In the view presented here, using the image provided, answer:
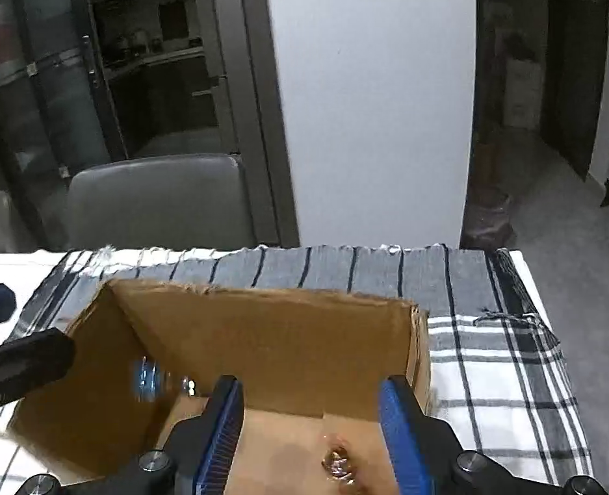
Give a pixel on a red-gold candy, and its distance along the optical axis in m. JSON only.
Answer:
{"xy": [338, 466], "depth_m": 0.269}

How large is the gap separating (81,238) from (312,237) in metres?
0.948

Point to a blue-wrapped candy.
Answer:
(153,381)

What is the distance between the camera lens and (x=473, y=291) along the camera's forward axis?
0.445 meters

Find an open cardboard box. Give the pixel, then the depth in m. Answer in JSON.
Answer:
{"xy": [267, 325], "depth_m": 0.267}

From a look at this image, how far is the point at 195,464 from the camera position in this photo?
75 mm

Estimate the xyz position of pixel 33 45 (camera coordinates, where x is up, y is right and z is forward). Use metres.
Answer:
(0.860, -1.116, 1.223)

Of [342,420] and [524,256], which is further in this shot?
[524,256]

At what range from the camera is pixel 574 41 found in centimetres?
202.7

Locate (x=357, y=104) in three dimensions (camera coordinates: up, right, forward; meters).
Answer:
(0.440, 0.159, 1.171)

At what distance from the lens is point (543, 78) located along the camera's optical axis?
8.544 ft

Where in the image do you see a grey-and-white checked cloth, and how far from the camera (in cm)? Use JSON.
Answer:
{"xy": [501, 383], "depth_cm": 33.7}

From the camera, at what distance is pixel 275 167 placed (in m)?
1.349

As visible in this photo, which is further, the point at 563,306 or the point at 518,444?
the point at 563,306

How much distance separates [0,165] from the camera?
1593 millimetres

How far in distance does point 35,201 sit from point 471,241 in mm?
2074

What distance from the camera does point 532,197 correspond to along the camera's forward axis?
6.622 feet

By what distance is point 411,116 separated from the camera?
3.828ft

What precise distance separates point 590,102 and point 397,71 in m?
1.846

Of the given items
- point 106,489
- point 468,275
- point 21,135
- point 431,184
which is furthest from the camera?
point 21,135

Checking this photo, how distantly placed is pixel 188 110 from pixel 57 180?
1.826m
